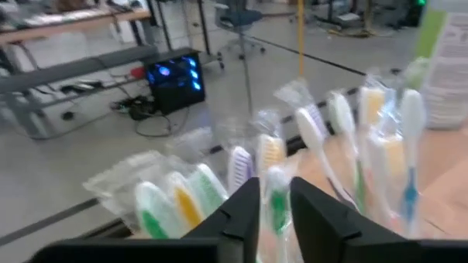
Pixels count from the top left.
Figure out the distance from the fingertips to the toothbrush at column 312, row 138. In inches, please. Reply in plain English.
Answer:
From the end effector fingertips to the toothbrush at column 312, row 138 it is 2.7 inches.
